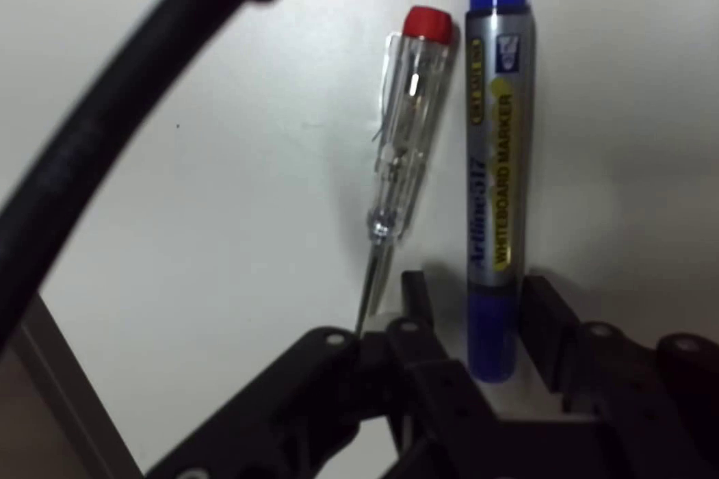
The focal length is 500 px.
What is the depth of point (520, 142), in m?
0.15
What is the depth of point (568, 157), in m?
0.17
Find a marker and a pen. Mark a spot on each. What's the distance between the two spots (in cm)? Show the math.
Marker: at (499, 172), depth ≈ 15.3 cm
Pen: at (406, 130), depth ≈ 16.9 cm
Offset across the image ≈ 3.2 cm
Depth offset = 16.9 − 15.3 = 1.6 cm
Total distance = √(offset across the image² + depth offset²) = √(3.2² + 1.6²) = 3.6 cm
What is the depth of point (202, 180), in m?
0.20
